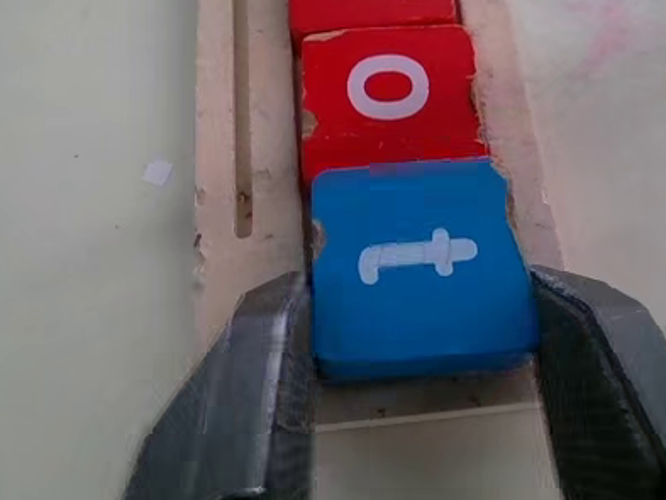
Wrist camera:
Question: Ranking pixel (x=178, y=177) and pixel (x=253, y=451) by distance from the camera, which comes out farther? Return JSON.
Answer: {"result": "pixel (x=178, y=177)"}

Question: What's the depth to pixel (x=455, y=60) (centimetres)? Return JSON.
Answer: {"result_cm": 11.7}

Question: Any idea how far pixel (x=290, y=341) is from pixel (x=266, y=19) (centimetres)? Return JSON.
Answer: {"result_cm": 8.1}

Question: Tell me how far into the scene pixel (x=266, y=19) sits, measured from the camera. (in centimetres) Return JSON.
Answer: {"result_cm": 13.4}

